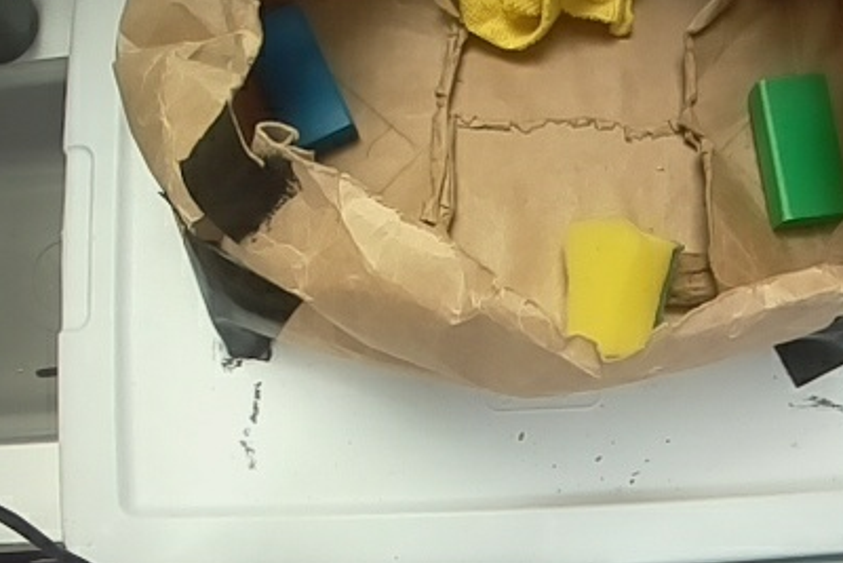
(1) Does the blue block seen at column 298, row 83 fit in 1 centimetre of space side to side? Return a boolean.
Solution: false
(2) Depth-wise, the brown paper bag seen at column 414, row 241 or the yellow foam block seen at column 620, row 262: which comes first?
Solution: the brown paper bag
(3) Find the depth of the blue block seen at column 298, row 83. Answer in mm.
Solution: 291 millimetres
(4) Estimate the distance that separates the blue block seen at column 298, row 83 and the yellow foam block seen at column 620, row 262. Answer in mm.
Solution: 156 millimetres
